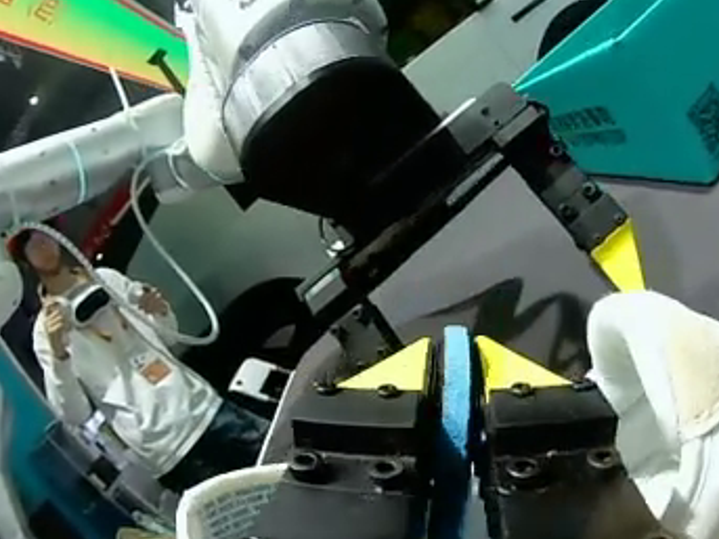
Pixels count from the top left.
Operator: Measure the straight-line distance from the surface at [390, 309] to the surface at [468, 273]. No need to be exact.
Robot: 0.20 m
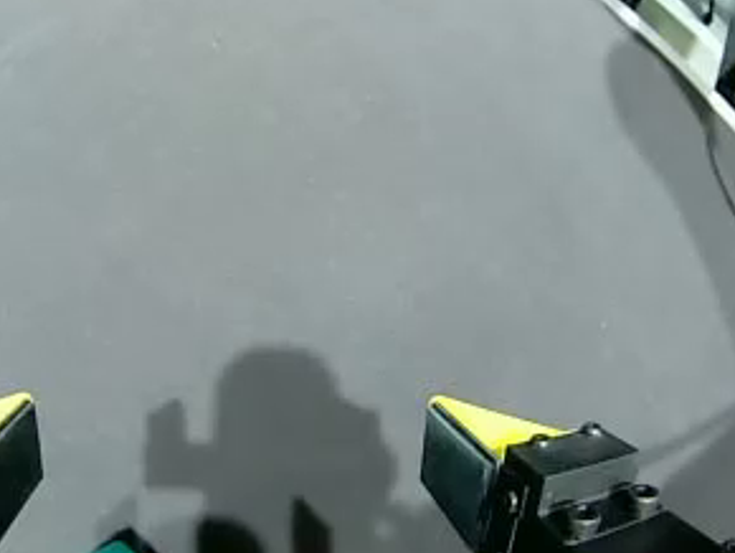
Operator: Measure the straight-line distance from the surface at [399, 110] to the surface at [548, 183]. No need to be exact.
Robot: 0.12 m
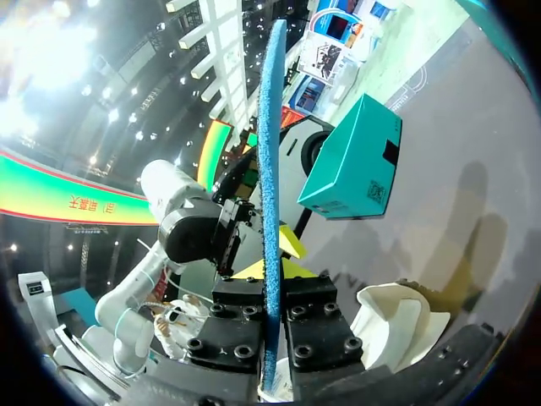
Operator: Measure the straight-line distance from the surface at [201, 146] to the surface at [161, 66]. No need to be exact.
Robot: 3.89 m
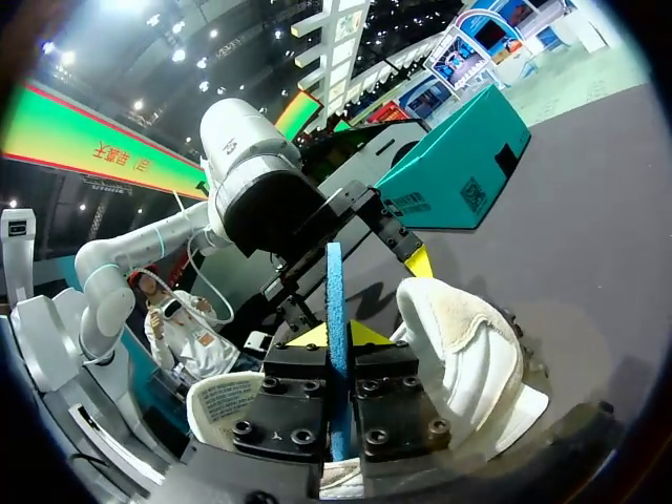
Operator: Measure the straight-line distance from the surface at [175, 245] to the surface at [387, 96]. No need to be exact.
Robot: 8.17 m
